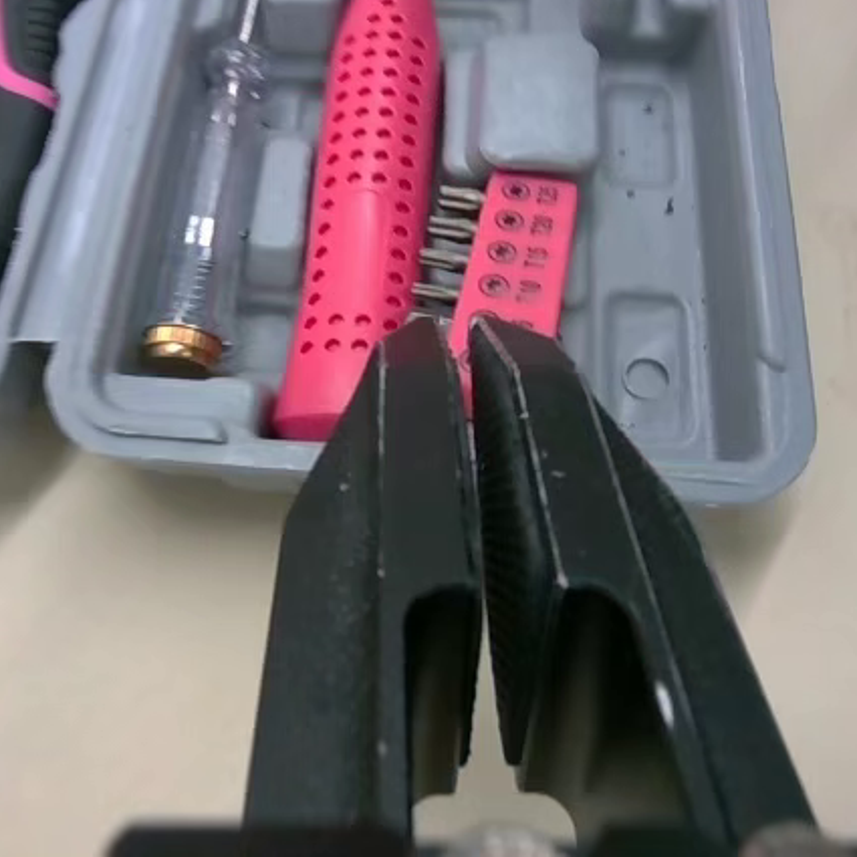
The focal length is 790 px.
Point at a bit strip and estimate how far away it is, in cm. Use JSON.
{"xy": [511, 275], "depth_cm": 13.5}
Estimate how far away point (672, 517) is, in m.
0.07
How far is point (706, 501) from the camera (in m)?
0.11
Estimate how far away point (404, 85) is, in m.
0.15
